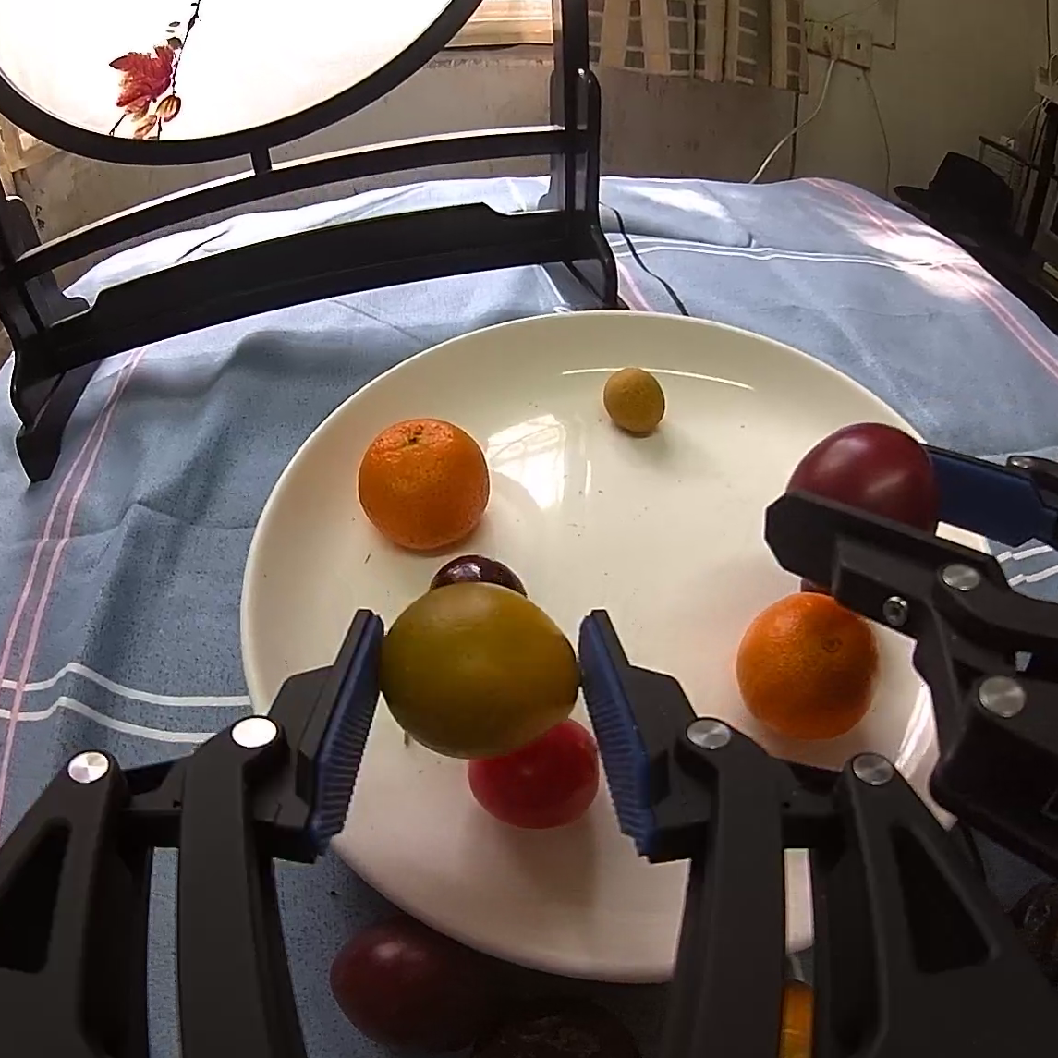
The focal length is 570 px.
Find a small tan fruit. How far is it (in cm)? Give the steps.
Position in the image: (633, 401)
Opposite edges: (619, 369), (652, 434)
Span in the image = √((652 − 619)² + (434 − 369)²) = 73 px
True span ≈ 3.0 cm
Distance from the camera = focal length × true span ÷ span in the image = 570 × 3.0 ÷ 73 = 23.4 cm
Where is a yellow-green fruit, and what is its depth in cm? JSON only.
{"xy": [479, 671], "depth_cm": 10.0}
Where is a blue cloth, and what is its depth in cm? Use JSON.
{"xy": [118, 433], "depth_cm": 26.1}
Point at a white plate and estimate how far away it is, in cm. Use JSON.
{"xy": [673, 359], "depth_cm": 24.6}
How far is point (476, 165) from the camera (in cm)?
88.6
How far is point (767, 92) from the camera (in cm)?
76.5
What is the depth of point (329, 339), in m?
0.31
